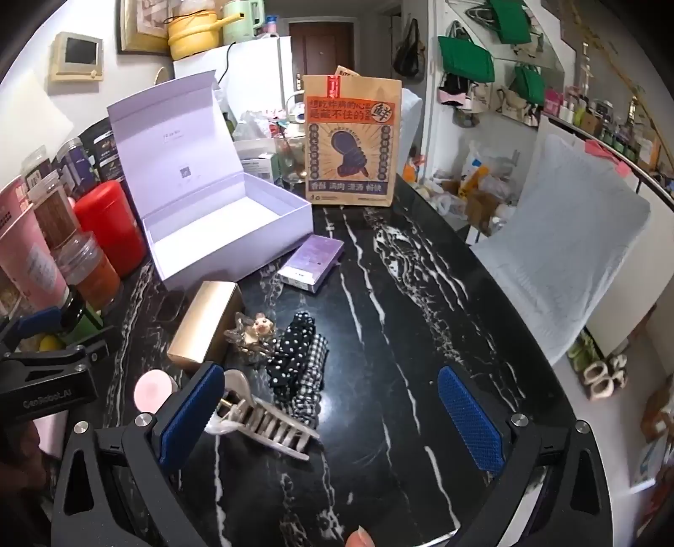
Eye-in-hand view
Input: what depth is the gold box at (207,324) at
Use meters. Leave out the unit.
Output: 0.232
Input: what depth is the polka-dot scrunchie at (295,349) at
Use meters. Leave out the unit.
Output: 0.209
Input: what depth is pixel (192,258) at
Use meters. Leave out the unit.
Output: 0.360
